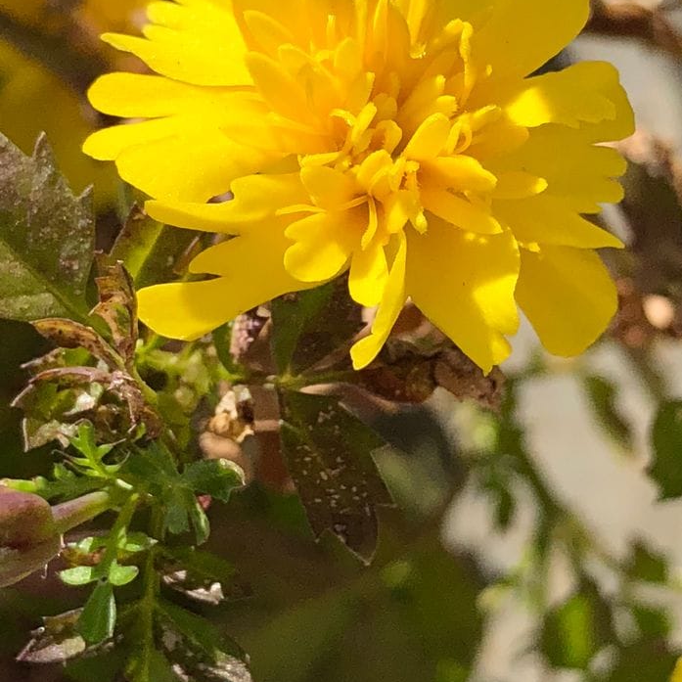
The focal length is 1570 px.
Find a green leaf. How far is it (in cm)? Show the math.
Pixel: (334, 469)
Endpoints: (297, 390), (370, 558)
Size in pixels = √((370 - 297)² + (558 - 390)²) = 183 px
True size ≈ 1.5 cm
Distance from the camera = focal length · true size / size in pixels = 1570 · 1.5 / 183 = 12.9 cm
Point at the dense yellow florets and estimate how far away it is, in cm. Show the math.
Pixel: (377, 131)
Endpoints: (110, 41), (616, 197)
Size in pixels = √((616 - 110)² + (197 - 41)²) = 530 px
True size ≈ 4.1 cm
Distance from the camera = focal length · true size / size in pixels = 1570 · 4.1 / 530 = 12.1 cm
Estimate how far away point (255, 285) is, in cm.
11.8
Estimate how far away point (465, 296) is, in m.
0.118
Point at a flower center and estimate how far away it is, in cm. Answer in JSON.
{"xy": [383, 111], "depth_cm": 12.0}
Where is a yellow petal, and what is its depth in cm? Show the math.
Pixel: (183, 151)
Endpoints: (87, 153), (272, 149)
Size in pixels = √((272 - 87)² + (153 - 149)²) = 185 px
True size ≈ 1.4 cm
Distance from the camera = focal length · true size / size in pixels = 1570 · 1.4 / 185 = 11.9 cm
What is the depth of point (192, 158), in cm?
11.9
